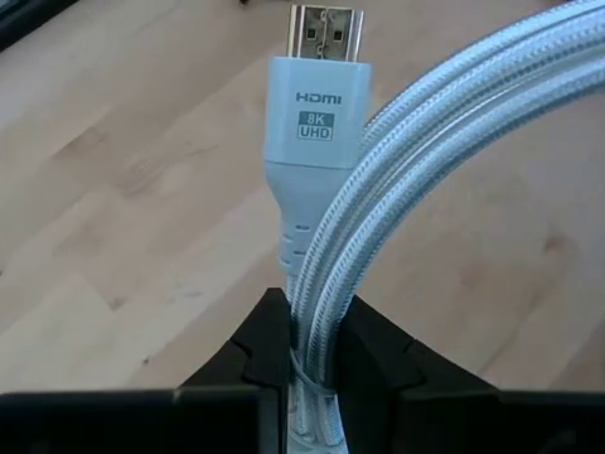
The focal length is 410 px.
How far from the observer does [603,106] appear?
16.48 inches

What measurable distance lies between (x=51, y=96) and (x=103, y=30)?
0.080m

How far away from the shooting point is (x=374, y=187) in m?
0.091

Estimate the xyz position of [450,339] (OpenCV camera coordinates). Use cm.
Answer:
(12.0, 9.2, 34.3)

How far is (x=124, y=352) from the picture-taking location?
1.000ft

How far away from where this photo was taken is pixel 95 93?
350 millimetres

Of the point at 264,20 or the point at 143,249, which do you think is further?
the point at 264,20

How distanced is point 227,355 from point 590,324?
1.293 ft

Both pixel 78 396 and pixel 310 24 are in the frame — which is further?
pixel 310 24

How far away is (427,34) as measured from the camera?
0.413 meters

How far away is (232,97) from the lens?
1.208ft

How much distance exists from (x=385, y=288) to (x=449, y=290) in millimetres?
55

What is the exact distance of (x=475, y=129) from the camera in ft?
0.280

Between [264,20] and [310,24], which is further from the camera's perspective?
[264,20]

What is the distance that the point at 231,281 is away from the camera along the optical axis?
1.080 feet

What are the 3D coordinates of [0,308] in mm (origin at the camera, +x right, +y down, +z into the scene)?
(-237, 64, 299)

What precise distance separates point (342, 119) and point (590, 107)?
430 mm

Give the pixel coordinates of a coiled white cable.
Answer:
[454,140]
